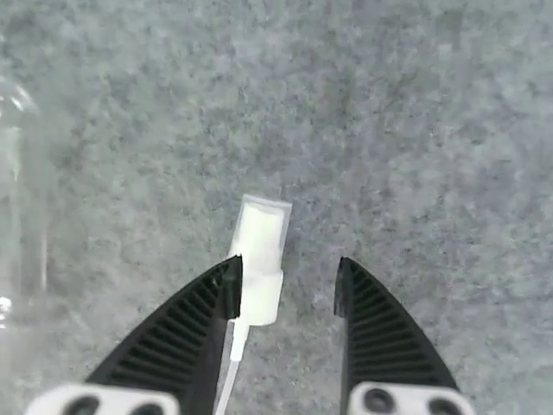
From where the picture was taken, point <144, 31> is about 14.7 cm away.
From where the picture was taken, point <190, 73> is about 14.9 cm away.
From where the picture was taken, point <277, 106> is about 15.0 cm away.
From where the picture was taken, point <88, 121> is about 15.1 cm away.
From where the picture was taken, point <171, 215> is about 15.4 cm away.
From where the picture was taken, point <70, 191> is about 15.4 cm away.
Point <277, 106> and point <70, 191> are 8.8 cm apart.
